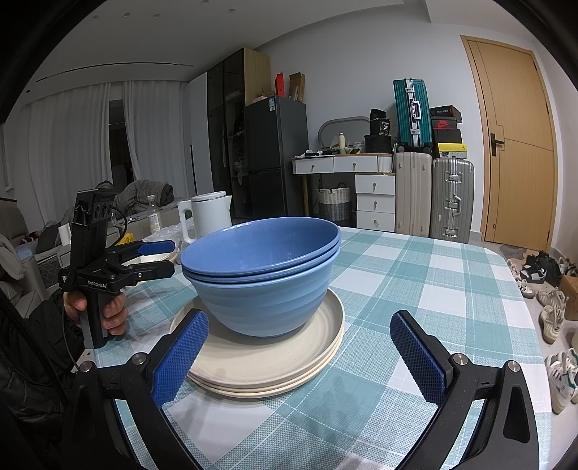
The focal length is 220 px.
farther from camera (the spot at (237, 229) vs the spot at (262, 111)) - The spot at (262, 111).
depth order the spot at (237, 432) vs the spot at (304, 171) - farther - The spot at (304, 171).
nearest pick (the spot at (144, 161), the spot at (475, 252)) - The spot at (475, 252).
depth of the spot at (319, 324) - 274 mm.
